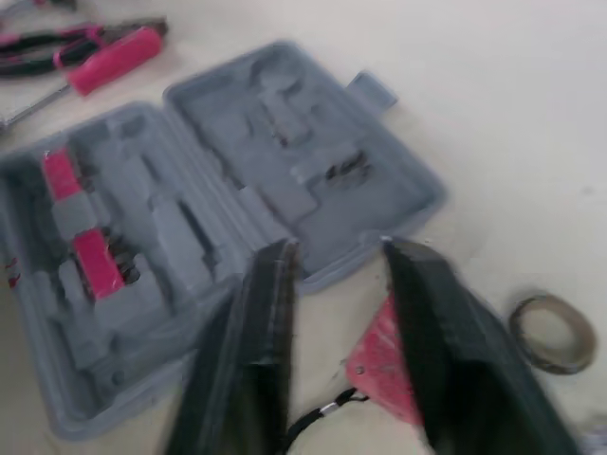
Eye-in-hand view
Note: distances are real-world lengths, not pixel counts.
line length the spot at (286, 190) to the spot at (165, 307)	106mm.
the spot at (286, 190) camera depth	251mm.
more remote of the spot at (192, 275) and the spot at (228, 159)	The spot at (228, 159).
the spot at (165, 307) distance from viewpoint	210mm.
